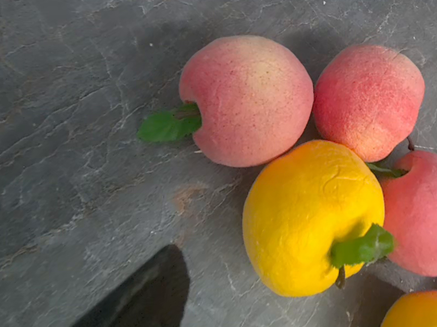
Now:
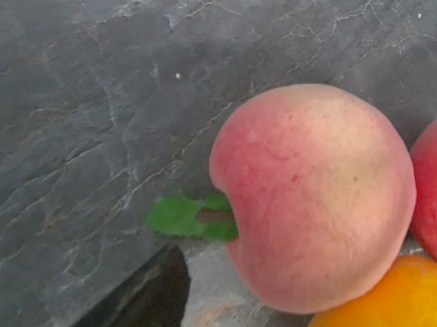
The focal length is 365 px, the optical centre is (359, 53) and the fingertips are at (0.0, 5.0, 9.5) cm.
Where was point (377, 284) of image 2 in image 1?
[291, 148]
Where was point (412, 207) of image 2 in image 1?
[311, 106]
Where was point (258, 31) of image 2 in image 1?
[205, 15]
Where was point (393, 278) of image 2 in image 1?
[301, 144]
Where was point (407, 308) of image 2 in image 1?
[307, 153]
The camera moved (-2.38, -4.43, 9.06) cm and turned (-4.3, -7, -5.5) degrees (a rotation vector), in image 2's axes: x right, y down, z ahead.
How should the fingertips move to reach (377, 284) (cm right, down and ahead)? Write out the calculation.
Match in image 1: (291, 148)
Lens distortion: small
Without the rotation = (291, 148) rotated by (4.3, 7, 5.5) degrees = (330, 113)
Disparity in y = 113 − 284 = -171 px
Pixels from centre = 113 − 53 = 60 px
Depth = (focal length × move down − pixels from centre × move ahead) / disparity = (365 × (-4.43) − 60 × 9.06) / (-171) = (-1616.95 − 543.6) / (-171) = -2160.55 / (-171) = 12.6 cm
Right of the camera ≈ 0.6 cm
Down from the camera ≈ 7.5 cm
Offset = (right, down, depth) − fingertips = (0.6, 7.5, 12.6) − (0.0, 5.0, 9.5) = (0.6, 2.5, 3.1) cm
Would closing now pinch that exact spot? no
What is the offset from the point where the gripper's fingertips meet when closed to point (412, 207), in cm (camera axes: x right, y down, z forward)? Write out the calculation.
Match in image 1: (311, 106)
Lens distortion: small
Without the rotation = (311, 106) rotated by (4.3, 7, 5.5) degrees = (353, 75)
Disparity in y = 75 − 207 = -132 px
Pixels from centre = 75 − 53 = 22 px
Depth = (focal length × move down − pixels from centre × move ahead) / disparity = (365 × (-4.43) − 22 × 9.06) / (-132) = (-1616.95 − 199.32) / (-132) = -1816.27 / (-132) = 13.8 cm
Right of the camera ≈ 2.0 cm
Down from the camera ≈ 5.5 cm
Offset = (right, down, depth) − fingertips = (2.0, 5.5, 13.8) − (0.0, 5.0, 9.5) = (2.0, 0.5, 4.3) cm
Would closing now pinch that exact spot? no
